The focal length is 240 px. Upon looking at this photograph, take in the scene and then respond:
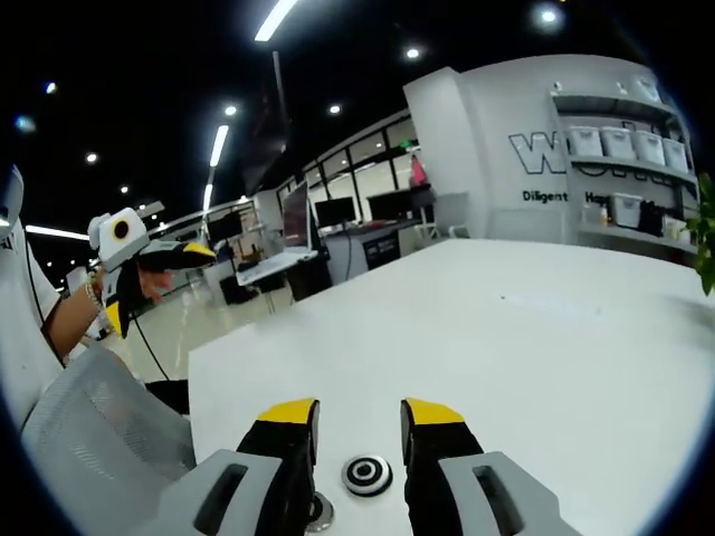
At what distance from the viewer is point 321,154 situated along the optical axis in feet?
12.773

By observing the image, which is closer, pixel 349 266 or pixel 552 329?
pixel 552 329

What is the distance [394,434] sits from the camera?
0.204 meters

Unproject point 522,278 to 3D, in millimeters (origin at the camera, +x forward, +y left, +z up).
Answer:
(477, -391, 14)

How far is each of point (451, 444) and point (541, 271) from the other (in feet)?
2.022

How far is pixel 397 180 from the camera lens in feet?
10.849

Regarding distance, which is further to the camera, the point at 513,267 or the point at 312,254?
the point at 312,254

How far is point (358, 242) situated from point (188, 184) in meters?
3.724

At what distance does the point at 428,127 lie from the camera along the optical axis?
1.964 meters

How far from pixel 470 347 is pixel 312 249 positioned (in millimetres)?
553

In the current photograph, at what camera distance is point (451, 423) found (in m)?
0.073

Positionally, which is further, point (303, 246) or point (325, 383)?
point (303, 246)

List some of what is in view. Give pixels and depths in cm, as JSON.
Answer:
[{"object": "wheel", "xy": [365, 472], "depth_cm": 15.1}]

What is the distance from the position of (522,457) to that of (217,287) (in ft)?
12.438

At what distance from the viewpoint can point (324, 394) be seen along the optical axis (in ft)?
0.930

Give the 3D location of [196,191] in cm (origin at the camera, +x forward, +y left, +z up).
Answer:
(367.5, 332.5, 187.7)

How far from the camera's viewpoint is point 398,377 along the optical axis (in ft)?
0.947

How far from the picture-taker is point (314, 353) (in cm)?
38.5
